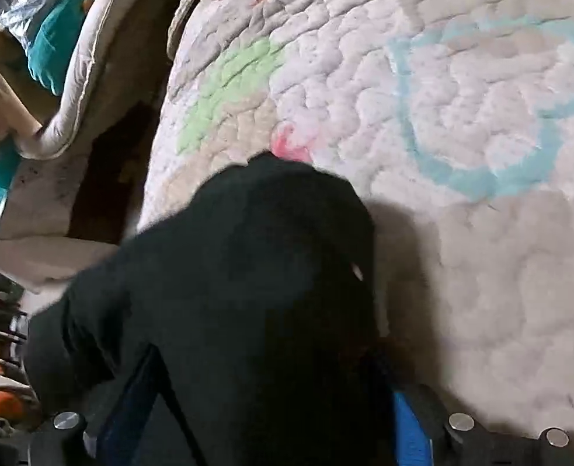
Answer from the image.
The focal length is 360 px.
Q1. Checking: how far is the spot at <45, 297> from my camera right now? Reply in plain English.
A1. The range from the camera to the spot at <45, 297> is 69 inches.

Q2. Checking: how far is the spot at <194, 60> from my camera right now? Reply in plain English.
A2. The range from the camera to the spot at <194, 60> is 11 inches.

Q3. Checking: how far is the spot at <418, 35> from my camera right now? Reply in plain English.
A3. The range from the camera to the spot at <418, 35> is 6 inches.

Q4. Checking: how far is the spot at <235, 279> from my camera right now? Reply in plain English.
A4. The range from the camera to the spot at <235, 279> is 4 inches.

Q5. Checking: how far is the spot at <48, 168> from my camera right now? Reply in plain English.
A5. The range from the camera to the spot at <48, 168> is 38 inches.

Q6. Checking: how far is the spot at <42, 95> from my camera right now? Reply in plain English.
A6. The range from the camera to the spot at <42, 95> is 23 inches.

